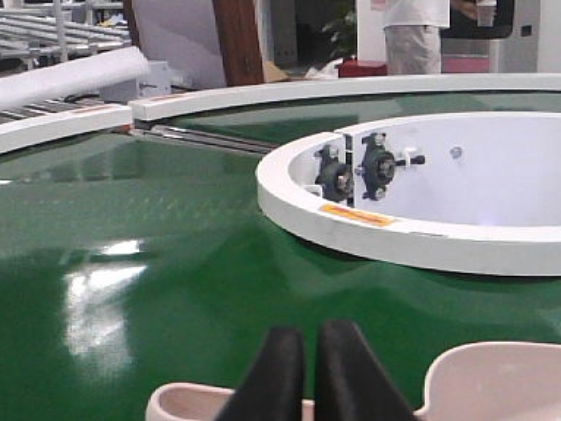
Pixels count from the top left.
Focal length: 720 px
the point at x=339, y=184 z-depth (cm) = 101.0
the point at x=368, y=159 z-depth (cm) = 108.9
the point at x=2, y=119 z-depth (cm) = 168.6
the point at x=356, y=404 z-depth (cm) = 9.4
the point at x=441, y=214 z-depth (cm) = 116.2
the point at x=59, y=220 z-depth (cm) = 84.2
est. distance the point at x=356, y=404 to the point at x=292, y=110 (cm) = 145.6
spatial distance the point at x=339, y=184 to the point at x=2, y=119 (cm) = 100.1
